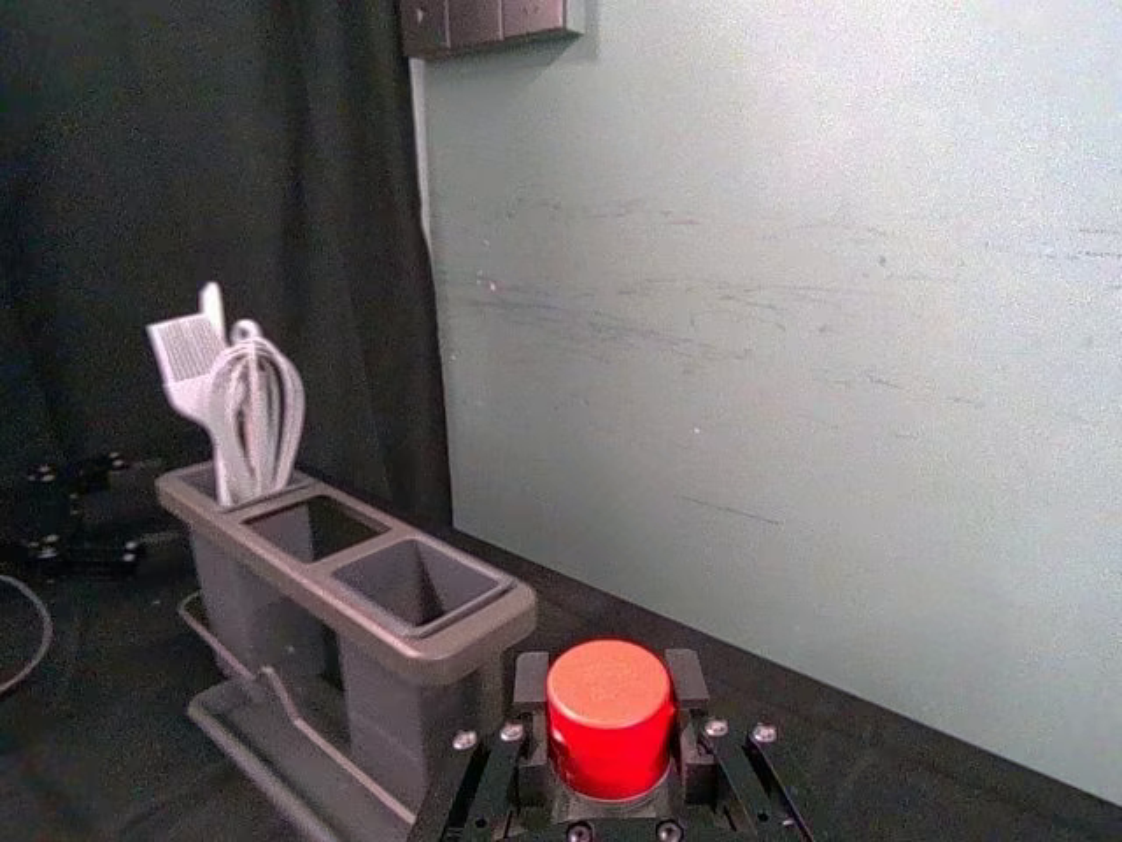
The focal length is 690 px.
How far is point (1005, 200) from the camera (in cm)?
57.7
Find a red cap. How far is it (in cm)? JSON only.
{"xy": [609, 697], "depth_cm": 12.5}
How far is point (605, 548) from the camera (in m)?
0.960
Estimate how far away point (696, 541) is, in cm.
86.3
